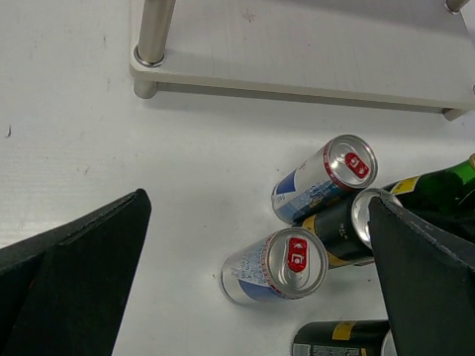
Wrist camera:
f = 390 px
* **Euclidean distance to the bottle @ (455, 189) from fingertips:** 26 cm
